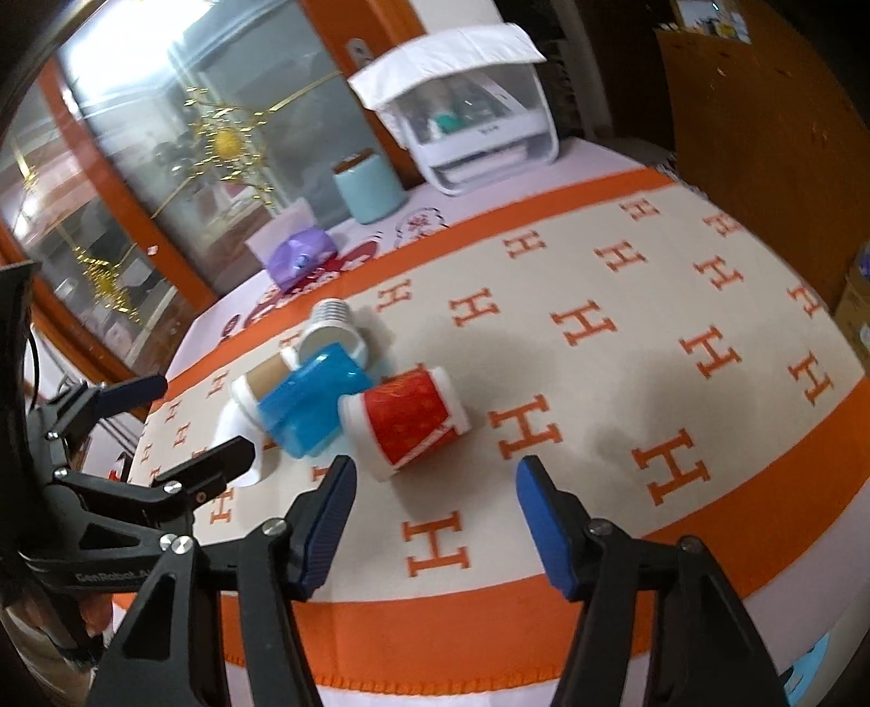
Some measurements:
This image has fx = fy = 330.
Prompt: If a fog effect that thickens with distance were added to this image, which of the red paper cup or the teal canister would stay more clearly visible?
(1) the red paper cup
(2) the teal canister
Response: 1

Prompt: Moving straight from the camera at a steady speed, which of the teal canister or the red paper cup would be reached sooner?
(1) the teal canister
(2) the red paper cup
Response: 2

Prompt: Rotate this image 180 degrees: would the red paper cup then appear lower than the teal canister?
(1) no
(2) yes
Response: 1

